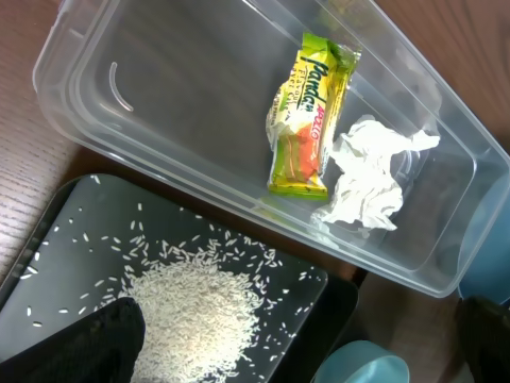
<question>Along the tool's pointing axis, how far past the tip is the snack wrapper located at column 305, row 112 (centimetres)? No need to be exact. Write numbers in words.</question>
<answer>Eighteen centimetres.</answer>
<question>Gripper vs the snack wrapper located at column 305, row 112 in the camera picture: move up or move down to point straight at it?</question>
<answer>Up.</answer>
<question>Does the black tray located at column 92, row 207 sit on the left-hand side of the gripper in this picture? True or false?</question>
<answer>True.</answer>
<question>Compute the distance along the gripper's forward axis from the finger tips to the black tray located at column 92, row 207. (in centimetres) No need to be exact. Write numbers in words.</question>
<answer>Fourteen centimetres.</answer>
